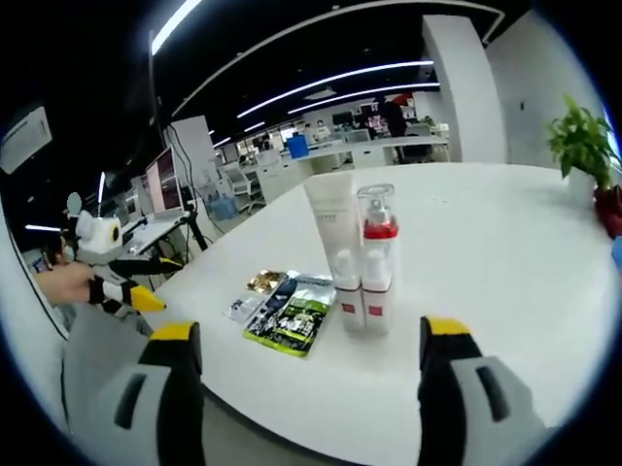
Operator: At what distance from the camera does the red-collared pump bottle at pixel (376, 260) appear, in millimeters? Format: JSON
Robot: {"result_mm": 179}
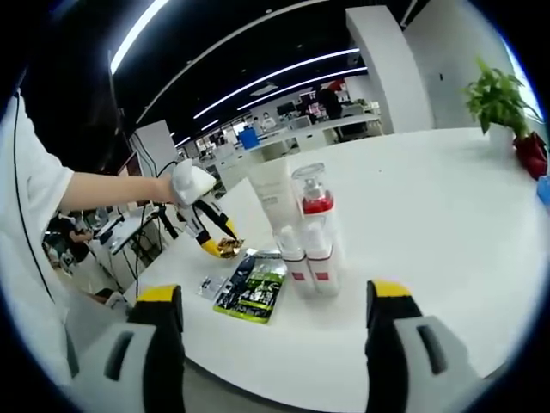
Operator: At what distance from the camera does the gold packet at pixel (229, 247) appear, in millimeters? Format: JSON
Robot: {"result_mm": 379}
